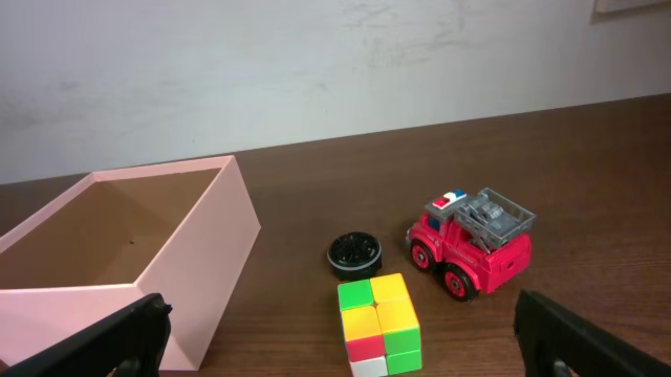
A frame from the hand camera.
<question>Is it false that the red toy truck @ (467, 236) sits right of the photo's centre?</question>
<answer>No</answer>
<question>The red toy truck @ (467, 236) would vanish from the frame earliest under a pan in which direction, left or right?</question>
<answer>Left</answer>
